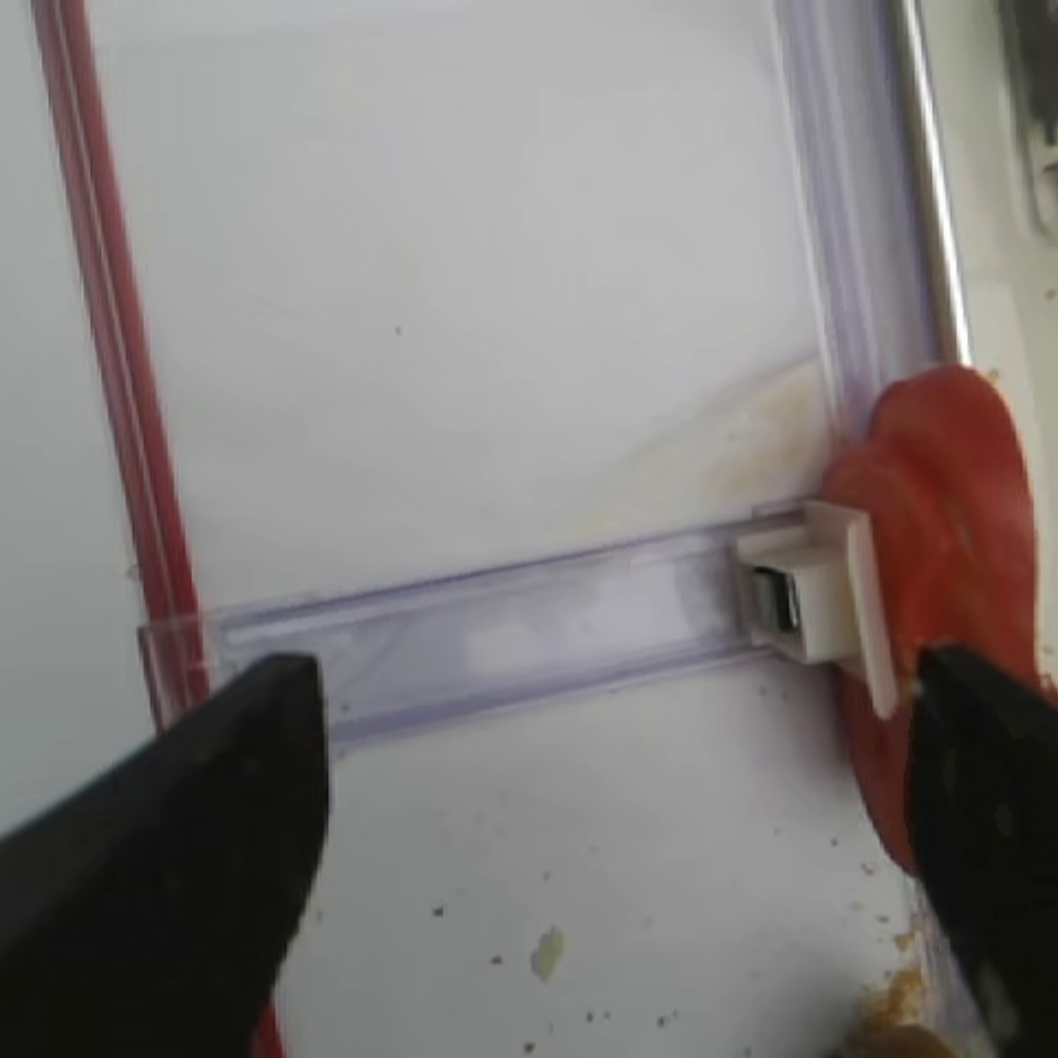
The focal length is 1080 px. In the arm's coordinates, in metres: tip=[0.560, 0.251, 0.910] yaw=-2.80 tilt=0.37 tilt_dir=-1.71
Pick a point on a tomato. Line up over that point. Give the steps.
Tomato: at (942, 574)
Where the gripper would land: (511, 567)
Error right in the picture ≈ 0.078 m
Error up in the picture ≈ 0.004 m
Picture right, in the arm's axes = (cos(yaw), sin(yaw)) = (cos(-2.80), sin(-2.80)) = (-0.942, -0.335)
Picture up, in the arm's axes = (-sin(yaw), cos(yaw)) = (0.335, -0.942)
Move = error right * picture right + error up * picture up = 0.078 * (-0.942, -0.335) + 0.004 * (0.335, -0.942) = (-0.072, -0.030) m
New position = tip + move = (0.560, 0.251) + (-0.072, -0.030) = (0.488, 0.221) m
Length of the move = sqrt((-0.072)^2 + (-0.030)^2) = 0.078 m
Already lined up (within 0.02 m)? 0.078 >= 0.02, so no
